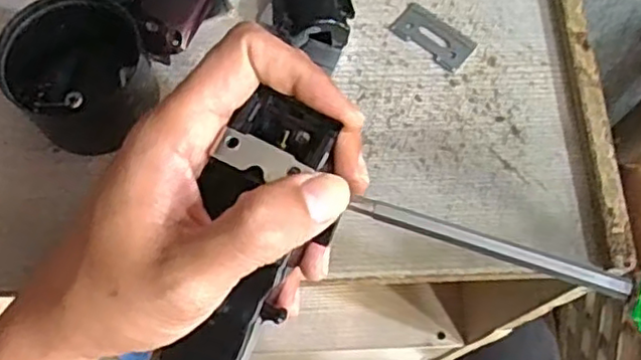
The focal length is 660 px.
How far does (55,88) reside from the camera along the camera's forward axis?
31.8 centimetres

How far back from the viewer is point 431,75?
1.091ft

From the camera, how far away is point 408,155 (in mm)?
318

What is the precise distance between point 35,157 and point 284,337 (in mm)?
298

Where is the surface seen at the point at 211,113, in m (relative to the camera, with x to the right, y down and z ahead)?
(-0.038, -0.023, 0.230)

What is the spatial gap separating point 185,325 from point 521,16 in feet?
0.770

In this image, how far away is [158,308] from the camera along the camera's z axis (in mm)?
216

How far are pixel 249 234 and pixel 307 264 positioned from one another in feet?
0.220

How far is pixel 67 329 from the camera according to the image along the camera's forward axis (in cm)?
23.2

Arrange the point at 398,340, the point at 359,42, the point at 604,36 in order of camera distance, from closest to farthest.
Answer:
1. the point at 359,42
2. the point at 398,340
3. the point at 604,36

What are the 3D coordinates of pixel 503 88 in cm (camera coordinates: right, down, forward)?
(9.2, -4.6, 33.1)

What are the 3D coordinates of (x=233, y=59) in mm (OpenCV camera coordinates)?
(-30, -42, 229)

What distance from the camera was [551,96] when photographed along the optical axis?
0.329m

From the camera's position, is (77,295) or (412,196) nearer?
(77,295)

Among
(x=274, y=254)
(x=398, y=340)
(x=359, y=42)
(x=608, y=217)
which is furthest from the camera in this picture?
(x=398, y=340)

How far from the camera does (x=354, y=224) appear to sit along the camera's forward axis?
0.305 metres

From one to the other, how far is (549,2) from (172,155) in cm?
22.6

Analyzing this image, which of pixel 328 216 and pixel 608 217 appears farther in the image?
pixel 608 217

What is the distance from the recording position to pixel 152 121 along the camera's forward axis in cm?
22.7

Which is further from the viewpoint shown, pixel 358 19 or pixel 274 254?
pixel 358 19

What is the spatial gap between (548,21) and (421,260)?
0.145 m

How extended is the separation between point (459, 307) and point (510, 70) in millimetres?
278

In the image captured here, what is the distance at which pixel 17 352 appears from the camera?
0.795 feet
